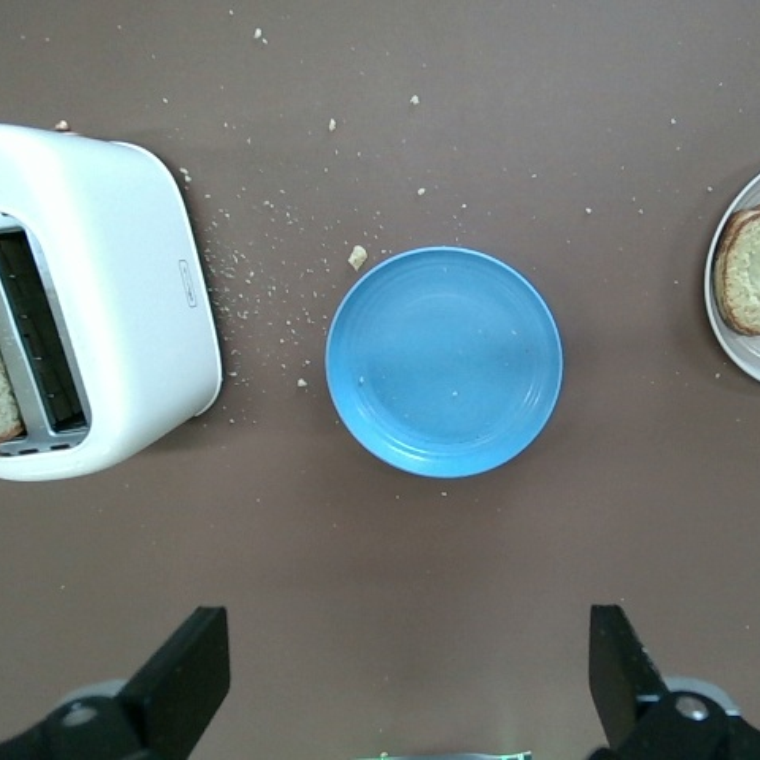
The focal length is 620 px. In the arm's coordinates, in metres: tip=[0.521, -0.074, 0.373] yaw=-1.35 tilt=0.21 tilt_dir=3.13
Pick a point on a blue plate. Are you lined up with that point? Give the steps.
Blue plate: at (442, 349)
Where the gripper would land: (459, 332)
Gap right in the image ~ -0.015 m
Gap up in the image ~ -0.014 m
Image right, in the arm's axes = (cos(yaw), sin(yaw)) = (cos(-1.35), sin(-1.35)) = (0.219, -0.976)
Image up, in the arm's axes = (-sin(yaw), cos(yaw)) = (0.976, 0.219)
Move = gap right * image right + gap up * image up = -0.015 * (0.219, -0.976) + (-0.014) * (0.976, 0.219) = (-0.017, 0.012) m
New position = tip + move = (0.521, -0.074) + (-0.017, 0.012) = (0.504, -0.062) m
Distance to move = sqrt((-0.017)**2 + 0.012**2) = 0.021 m
Lined up (within 0.02 m)? 0.021 >= 0.02, so no
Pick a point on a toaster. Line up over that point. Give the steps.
Toaster: at (70, 228)
Where the gripper would land: (459, 332)
Gap right in the image ~ -0.226 m
Gap up in the image ~ 0.096 m
Image right, in the arm's axes = (cos(yaw), sin(yaw)) = (cos(-1.35), sin(-1.35)) = (0.219, -0.976)
Image up, in the arm's axes = (-sin(yaw), cos(yaw)) = (0.976, 0.219)
Move = gap right * image right + gap up * image up = -0.226 * (0.219, -0.976) + 0.096 * (0.976, 0.219) = (0.044, 0.242) m
New position = tip + move = (0.521, -0.074) + (0.044, 0.242) = (0.565, 0.168) m
Distance to move = sqrt(0.044**2 + 0.242**2) = 0.246 m
Lined up to begin with (within 0.02 m)? 0.246 >= 0.02, so no
